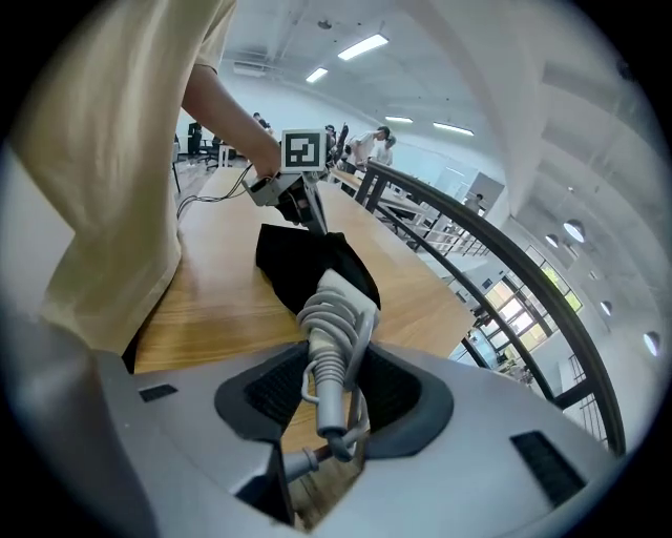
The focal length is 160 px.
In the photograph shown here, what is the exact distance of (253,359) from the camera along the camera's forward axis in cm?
7.1

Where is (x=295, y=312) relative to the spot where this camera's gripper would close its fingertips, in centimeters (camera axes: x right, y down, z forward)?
(-5.6, 2.3, 13.4)

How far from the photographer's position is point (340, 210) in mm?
701

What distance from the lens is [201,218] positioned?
334mm

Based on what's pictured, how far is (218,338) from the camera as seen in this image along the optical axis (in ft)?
0.561

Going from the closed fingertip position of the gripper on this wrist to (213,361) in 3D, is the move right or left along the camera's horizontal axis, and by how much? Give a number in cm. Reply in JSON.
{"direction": "left", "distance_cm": 14.2}

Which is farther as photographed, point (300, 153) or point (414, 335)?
point (414, 335)

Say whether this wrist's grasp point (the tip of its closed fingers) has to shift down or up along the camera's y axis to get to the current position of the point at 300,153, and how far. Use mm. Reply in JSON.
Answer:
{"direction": "up", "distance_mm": 209}

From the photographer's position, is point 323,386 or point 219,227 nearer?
point 323,386

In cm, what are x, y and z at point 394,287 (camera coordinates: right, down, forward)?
(15.3, 5.9, 39.5)

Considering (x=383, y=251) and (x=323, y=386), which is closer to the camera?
(x=323, y=386)

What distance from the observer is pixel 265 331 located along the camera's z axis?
205 millimetres

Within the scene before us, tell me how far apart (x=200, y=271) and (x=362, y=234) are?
499 mm

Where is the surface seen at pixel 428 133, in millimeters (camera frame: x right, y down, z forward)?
(3012, -4198, 3796)

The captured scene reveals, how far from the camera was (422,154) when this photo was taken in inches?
164.62

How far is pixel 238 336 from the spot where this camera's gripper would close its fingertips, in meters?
0.152

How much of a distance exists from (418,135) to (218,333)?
656.6 cm

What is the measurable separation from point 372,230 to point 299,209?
444 mm

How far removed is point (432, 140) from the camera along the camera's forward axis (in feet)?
12.481

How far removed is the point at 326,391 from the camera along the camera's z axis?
80 millimetres

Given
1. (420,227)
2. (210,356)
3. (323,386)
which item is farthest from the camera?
(420,227)

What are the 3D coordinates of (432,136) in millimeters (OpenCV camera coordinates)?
(3080, -4087, 3753)

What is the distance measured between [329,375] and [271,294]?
0.642ft

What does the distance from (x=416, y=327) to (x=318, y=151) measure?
0.376m

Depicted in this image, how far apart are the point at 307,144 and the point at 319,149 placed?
1.9 cm

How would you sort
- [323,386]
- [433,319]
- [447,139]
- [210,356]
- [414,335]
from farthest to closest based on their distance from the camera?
[447,139] → [433,319] → [414,335] → [210,356] → [323,386]

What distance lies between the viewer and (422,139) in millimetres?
4011
